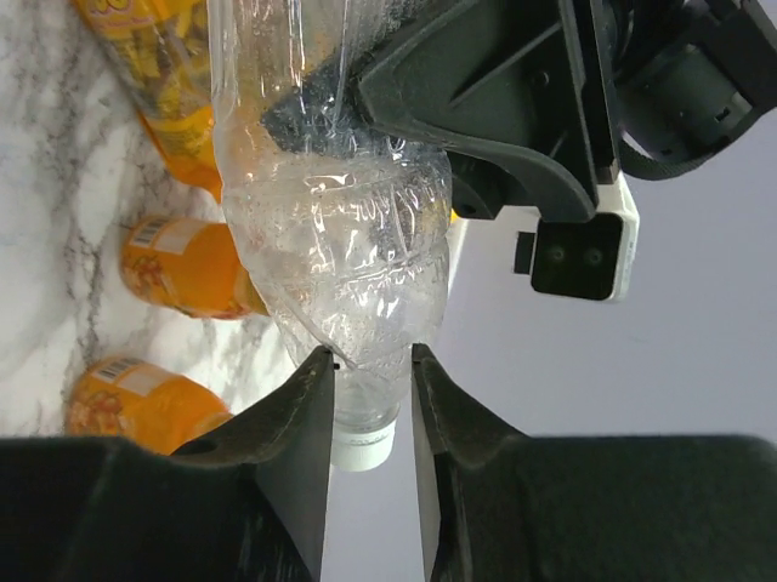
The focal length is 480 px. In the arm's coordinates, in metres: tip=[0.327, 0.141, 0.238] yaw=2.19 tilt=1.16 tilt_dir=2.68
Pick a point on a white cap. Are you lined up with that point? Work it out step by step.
White cap: pixel (357, 451)
Going straight down, the gripper lands at: (361, 353)
Error right in the image ≈ -0.004 m
Error up in the image ≈ -0.037 m
Image right, in the arm's axes = (cos(yaw), sin(yaw)) = (cos(2.19), sin(2.19)) = (-0.580, 0.814)
Image up, in the arm's axes = (-sin(yaw), cos(yaw)) = (-0.814, -0.580)
Move = error right × image right + error up × image up = -0.004 × (-0.580, 0.814) + (-0.037) × (-0.814, -0.580) = (0.032, 0.018) m
Goal = tip + move = (0.327, 0.141) + (0.032, 0.018) = (0.359, 0.159) m
Distance to move = √(0.032² + 0.018²) = 0.037 m
Lined up (within 0.02 m)? 0.037 ≥ 0.02, so no
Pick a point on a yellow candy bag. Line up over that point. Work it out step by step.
Yellow candy bag: pixel (152, 39)
Going straight down, the gripper lands at: (361, 353)
Error right in the image ≈ 0.087 m, ignoring height (the point only appears left of the landing spot because of the viewpoint)
Error up in the image ≈ 0.100 m
Image right, in the arm's axes = (cos(yaw), sin(yaw)) = (cos(2.19), sin(2.19)) = (-0.580, 0.814)
Image up, in the arm's axes = (-sin(yaw), cos(yaw)) = (-0.814, -0.580)
Move = error right × image right + error up × image up = 0.087 × (-0.580, 0.814) + 0.100 × (-0.814, -0.580) = (-0.132, 0.013) m
Goal = tip + move = (0.327, 0.141) + (-0.132, 0.013) = (0.195, 0.154) m
Distance to move = √((-0.132)² + 0.013²) = 0.133 m
Lined up before moving (within 0.02 m)? 0.133 ≥ 0.02, so no
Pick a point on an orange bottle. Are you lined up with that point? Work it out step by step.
Orange bottle: pixel (182, 266)
Going straight down, the gripper lands at: (361, 353)
Error right in the image ≈ 0.071 m, ignoring height (the point only appears left of the landing spot because of the viewpoint)
Error up in the image ≈ -0.021 m, ignoring height (the point only appears above the landing spot because of the viewpoint)
Image right, in the arm's axes = (cos(yaw), sin(yaw)) = (cos(2.19), sin(2.19)) = (-0.580, 0.814)
Image up, in the arm's axes = (-sin(yaw), cos(yaw)) = (-0.814, -0.580)
Move = error right × image right + error up × image up = 0.071 × (-0.580, 0.814) + (-0.021) × (-0.814, -0.580) = (-0.024, 0.070) m
Goal = tip + move = (0.327, 0.141) + (-0.024, 0.070) = (0.303, 0.211) m
Distance to move = √((-0.024)² + 0.070²) = 0.074 m
Lined up (within 0.02 m)? 0.074 ≥ 0.02, so no
